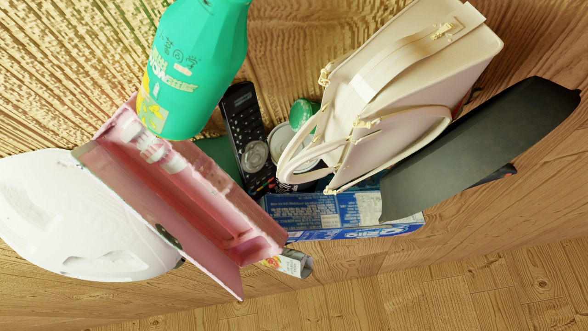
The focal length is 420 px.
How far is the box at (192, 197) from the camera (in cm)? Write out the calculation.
Opposite edges: (103, 123), (257, 262)
True size ≈ 22.1 cm
Apparent size = sqrt((257 - 103)^2 + (262 - 123)^2) = 207 px
Depth = focal length * true size / apparent size = 420 * 22.1 / 207 = 44.8 cm
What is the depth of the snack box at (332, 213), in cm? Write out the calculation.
Opposite edges: (273, 218), (421, 212)
True size ≈ 20.0 cm
Apparent size = sqrt((421 - 273)^2 + (218 - 212)^2) = 148 px
Depth = focal length * true size / apparent size = 420 * 20.0 / 148 = 56.8 cm
